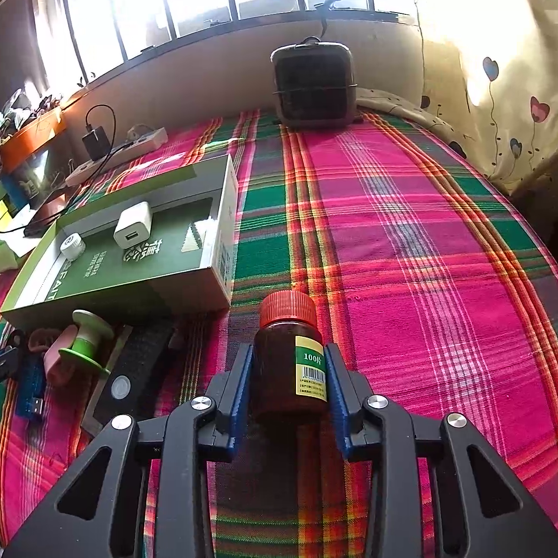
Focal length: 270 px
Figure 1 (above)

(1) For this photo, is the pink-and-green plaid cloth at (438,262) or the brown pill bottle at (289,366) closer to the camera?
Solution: The brown pill bottle
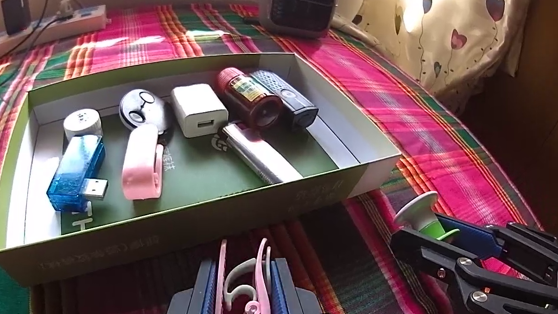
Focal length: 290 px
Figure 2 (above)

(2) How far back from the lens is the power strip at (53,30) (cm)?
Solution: 30.3cm
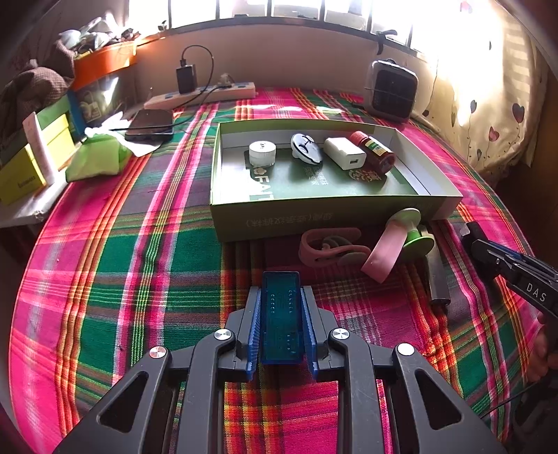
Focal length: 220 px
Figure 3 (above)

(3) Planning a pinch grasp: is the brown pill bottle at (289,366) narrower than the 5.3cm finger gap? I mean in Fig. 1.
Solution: Yes
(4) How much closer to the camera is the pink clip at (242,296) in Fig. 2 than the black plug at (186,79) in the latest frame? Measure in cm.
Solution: 22.2cm
